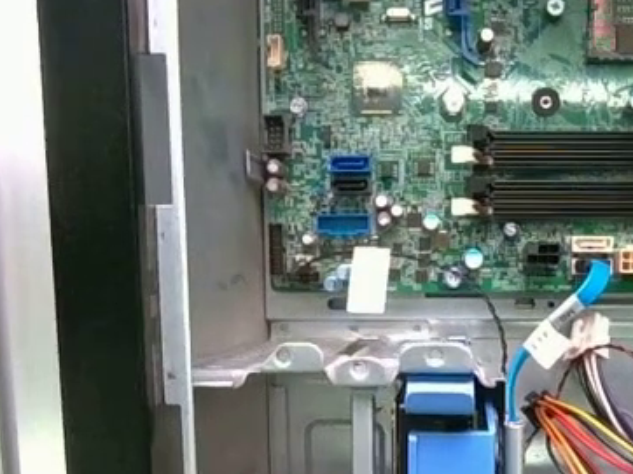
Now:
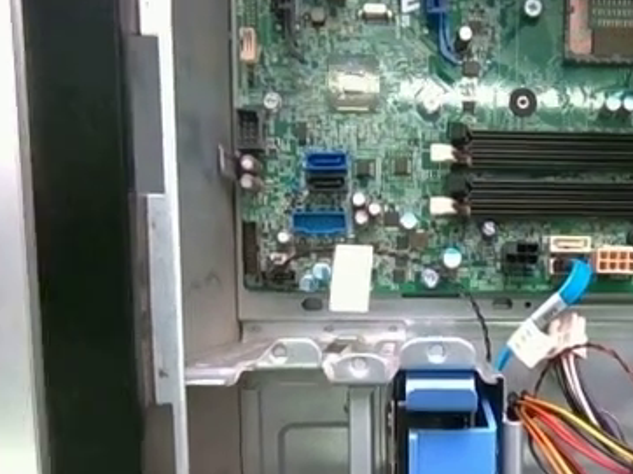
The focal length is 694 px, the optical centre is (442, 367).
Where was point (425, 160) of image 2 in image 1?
[447, 161]
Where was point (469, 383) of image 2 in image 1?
[467, 387]
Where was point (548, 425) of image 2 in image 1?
[565, 427]
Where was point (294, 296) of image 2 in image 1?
[320, 296]
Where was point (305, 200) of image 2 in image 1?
[329, 202]
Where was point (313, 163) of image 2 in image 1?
[337, 166]
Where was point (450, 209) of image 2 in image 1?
[471, 210]
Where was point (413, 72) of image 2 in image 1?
[436, 74]
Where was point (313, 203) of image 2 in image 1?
[338, 206]
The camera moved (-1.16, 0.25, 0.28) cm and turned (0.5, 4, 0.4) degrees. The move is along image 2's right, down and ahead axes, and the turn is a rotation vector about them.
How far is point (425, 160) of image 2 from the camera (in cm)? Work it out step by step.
In image 1: (447, 161)
Lens distortion: small
Corrected for the turn = (447, 161) rotated by (-0.5, -4, -0.4) degrees = (397, 167)
Disparity in x = 397 - 425 = -28 px
Pixels from centre = 397 - 442 = -45 px
Depth = (focal length × move right - pixels from centre × move ahead) / disparity = (694 × (-1.16) - (-45) × 0.28) / (-28) = (-805.04 - (-12.6)) / (-28) = -792.44 / (-28) = 28.3 cm
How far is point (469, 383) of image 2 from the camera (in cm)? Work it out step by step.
In image 1: (467, 387)
Lens distortion: small
Corrected for the turn = (467, 387) rotated by (-0.5, -4, -0.4) degrees = (419, 393)
Disparity in x = 419 - 469 = -50 px
Pixels from centre = 419 - 442 = -23 px
Depth = (focal length × move right - pixels from centre × move ahead) / disparity = (694 × (-1.16) - (-23) × 0.28) / (-50) = (-805.04 - (-6.44)) / (-50) = -798.6 / (-50) = 16.0 cm
